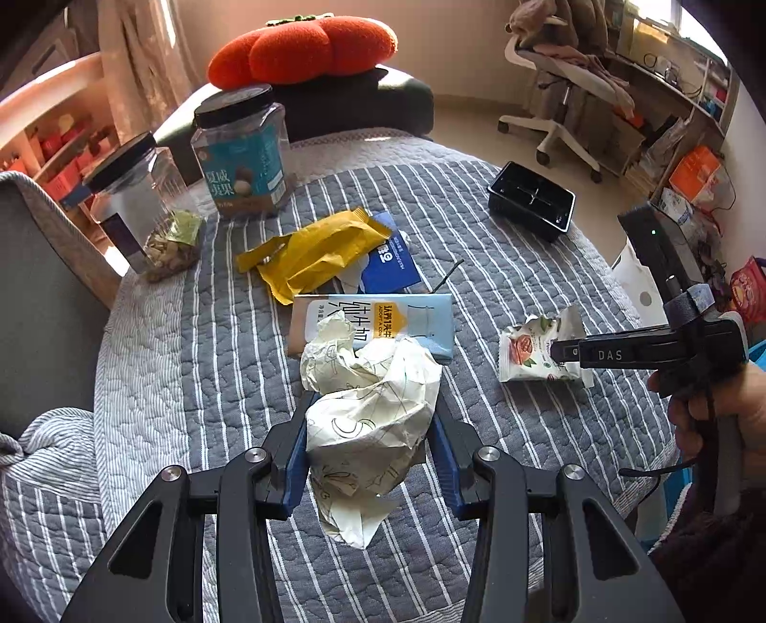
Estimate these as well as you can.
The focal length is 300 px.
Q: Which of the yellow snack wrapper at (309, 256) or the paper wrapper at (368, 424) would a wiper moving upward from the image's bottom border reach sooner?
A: The paper wrapper
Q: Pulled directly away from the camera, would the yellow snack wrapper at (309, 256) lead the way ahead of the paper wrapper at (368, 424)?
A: Yes
